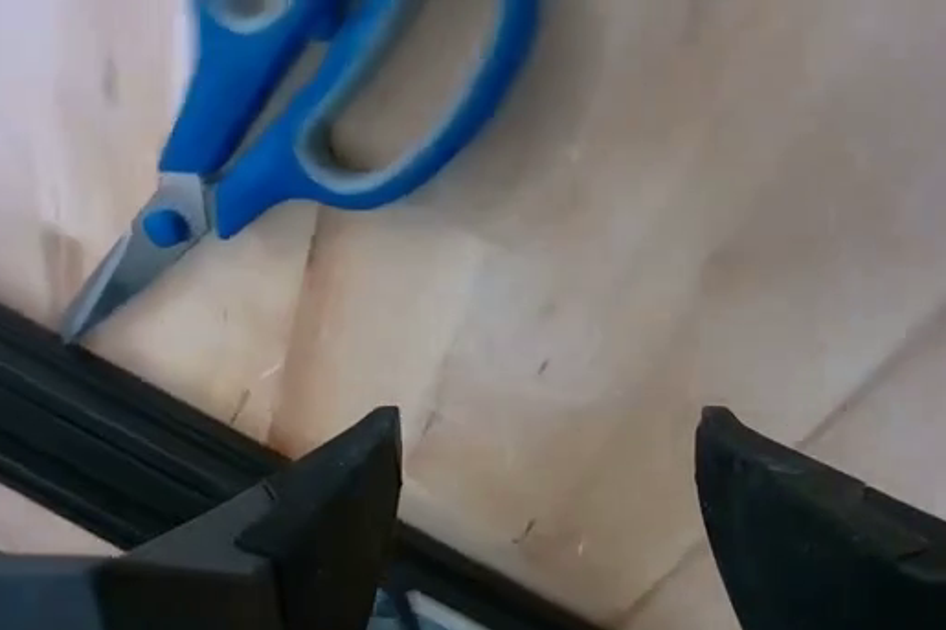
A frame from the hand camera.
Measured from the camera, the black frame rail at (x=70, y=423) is 0.209 metres away.
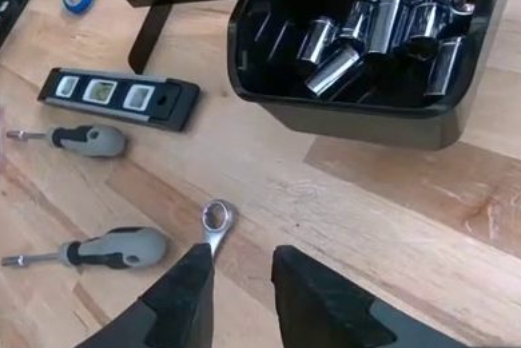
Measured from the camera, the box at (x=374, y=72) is 0.211 metres away.
